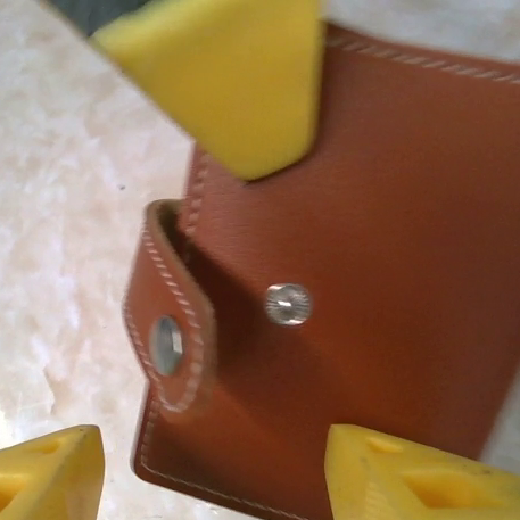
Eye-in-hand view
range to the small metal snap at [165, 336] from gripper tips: 0.033 m
